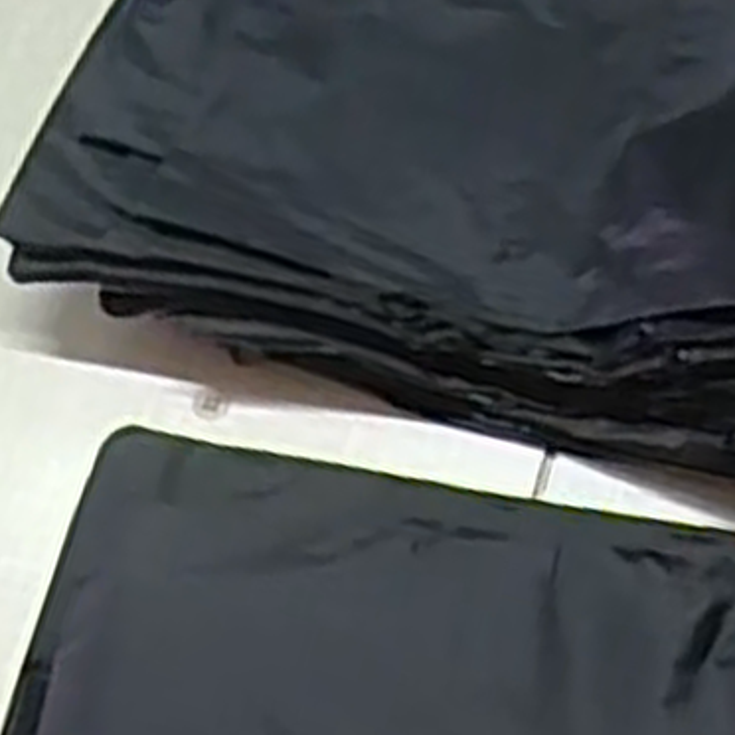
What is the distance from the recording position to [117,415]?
564mm

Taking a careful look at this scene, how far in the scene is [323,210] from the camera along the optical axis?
57.3 centimetres

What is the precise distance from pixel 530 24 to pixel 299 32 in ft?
0.30

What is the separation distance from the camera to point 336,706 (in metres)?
0.48

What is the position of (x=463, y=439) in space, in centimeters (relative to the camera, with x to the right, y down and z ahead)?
(3.4, 2.6, 54.5)

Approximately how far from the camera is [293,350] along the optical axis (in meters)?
0.56

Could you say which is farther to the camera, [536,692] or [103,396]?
[103,396]

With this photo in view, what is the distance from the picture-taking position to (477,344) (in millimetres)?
538

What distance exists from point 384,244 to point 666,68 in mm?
132

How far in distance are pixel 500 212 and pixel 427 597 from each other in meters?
0.15

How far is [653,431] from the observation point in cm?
51.8

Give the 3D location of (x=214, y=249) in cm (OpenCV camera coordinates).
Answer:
(-5.4, -4.1, 56.2)

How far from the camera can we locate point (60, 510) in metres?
0.54

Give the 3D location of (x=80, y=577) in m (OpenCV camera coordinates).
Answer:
(-0.096, 0.071, 0.520)

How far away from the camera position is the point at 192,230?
56.3 centimetres

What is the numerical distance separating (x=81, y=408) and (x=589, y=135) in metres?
0.21

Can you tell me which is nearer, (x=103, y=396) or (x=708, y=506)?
(x=708, y=506)

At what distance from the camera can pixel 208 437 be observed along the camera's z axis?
1.833 feet

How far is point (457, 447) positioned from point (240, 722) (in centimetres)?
12.7

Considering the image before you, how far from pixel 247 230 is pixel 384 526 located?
0.401 feet
